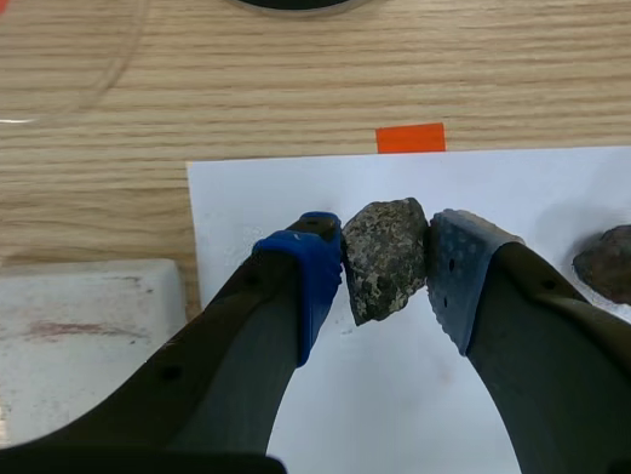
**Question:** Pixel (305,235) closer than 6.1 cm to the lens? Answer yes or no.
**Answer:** no

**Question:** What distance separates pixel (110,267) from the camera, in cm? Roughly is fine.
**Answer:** approx. 15 cm

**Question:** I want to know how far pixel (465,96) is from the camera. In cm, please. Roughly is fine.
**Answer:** approx. 14 cm

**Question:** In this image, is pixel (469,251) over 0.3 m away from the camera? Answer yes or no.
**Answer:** no

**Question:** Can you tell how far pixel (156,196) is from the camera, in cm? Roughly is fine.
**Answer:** approx. 15 cm

